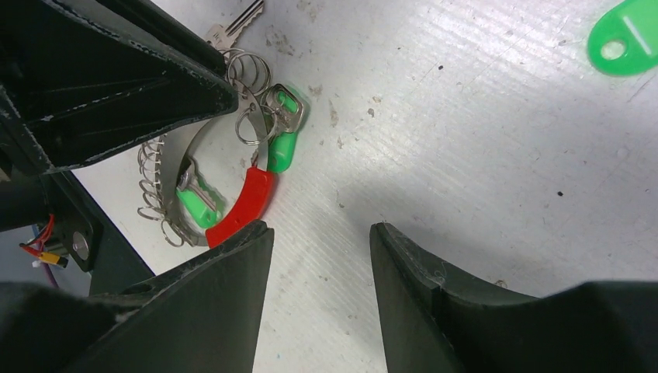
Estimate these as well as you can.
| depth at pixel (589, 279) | 0.125 metres |
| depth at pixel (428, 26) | 0.138 metres |
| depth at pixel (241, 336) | 0.099 metres |
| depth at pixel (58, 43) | 0.109 metres |
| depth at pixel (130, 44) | 0.119 metres |
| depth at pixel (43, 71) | 0.112 metres |
